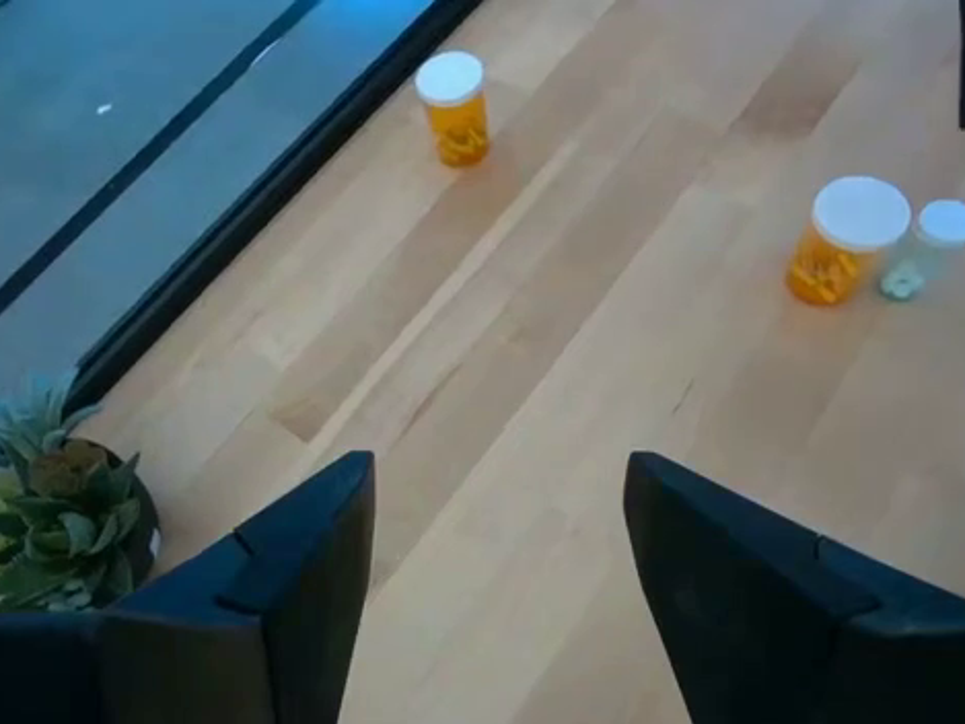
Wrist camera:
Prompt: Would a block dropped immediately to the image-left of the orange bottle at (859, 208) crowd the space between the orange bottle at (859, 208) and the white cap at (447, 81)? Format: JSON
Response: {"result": "yes"}

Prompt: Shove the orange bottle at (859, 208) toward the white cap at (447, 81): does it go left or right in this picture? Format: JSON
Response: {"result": "left"}

